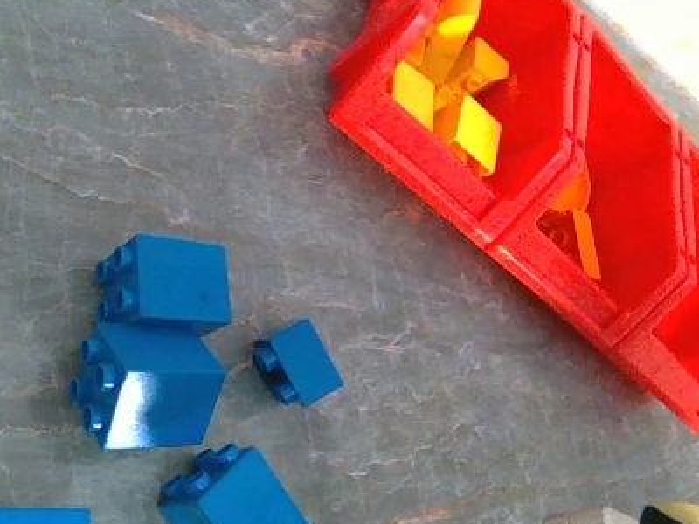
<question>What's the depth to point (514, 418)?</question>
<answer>0.412 m</answer>
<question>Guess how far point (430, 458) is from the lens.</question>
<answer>0.354 m</answer>
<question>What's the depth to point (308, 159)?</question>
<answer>0.363 m</answer>
